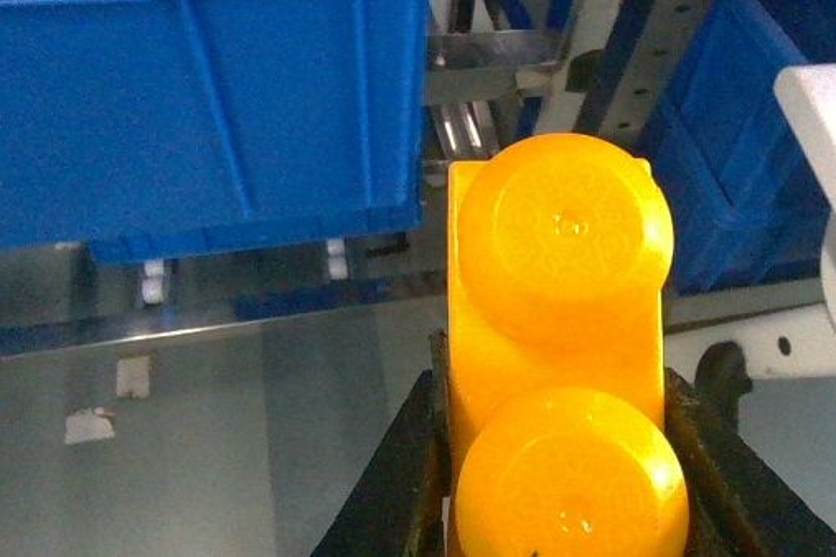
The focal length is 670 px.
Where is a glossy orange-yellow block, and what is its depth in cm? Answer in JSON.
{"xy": [569, 513], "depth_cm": 7.4}
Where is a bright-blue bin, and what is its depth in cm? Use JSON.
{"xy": [185, 18], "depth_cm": 26.0}
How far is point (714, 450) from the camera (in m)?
0.076
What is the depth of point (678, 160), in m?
0.702
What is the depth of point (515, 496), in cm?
7.4
